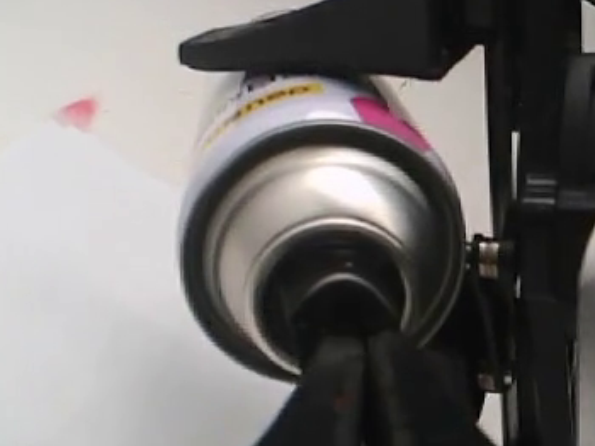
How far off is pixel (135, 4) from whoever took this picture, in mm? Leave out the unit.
485

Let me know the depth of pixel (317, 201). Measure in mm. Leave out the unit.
156

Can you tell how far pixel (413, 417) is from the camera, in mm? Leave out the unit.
91

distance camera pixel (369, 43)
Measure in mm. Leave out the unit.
184

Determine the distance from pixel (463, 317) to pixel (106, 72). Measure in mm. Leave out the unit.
287

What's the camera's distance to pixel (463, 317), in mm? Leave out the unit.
203

